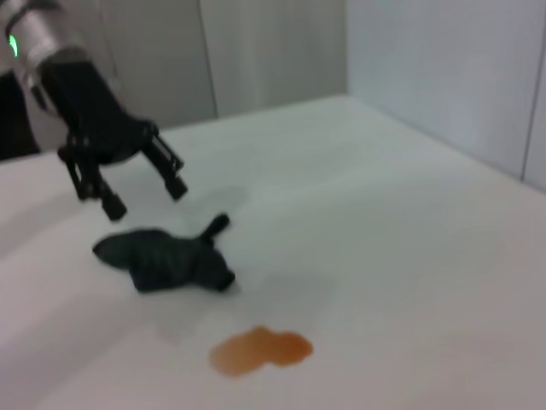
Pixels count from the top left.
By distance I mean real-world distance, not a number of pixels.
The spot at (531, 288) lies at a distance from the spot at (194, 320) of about 278 mm.
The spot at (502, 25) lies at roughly 539 mm from the camera.
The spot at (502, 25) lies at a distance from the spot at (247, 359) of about 422 mm.
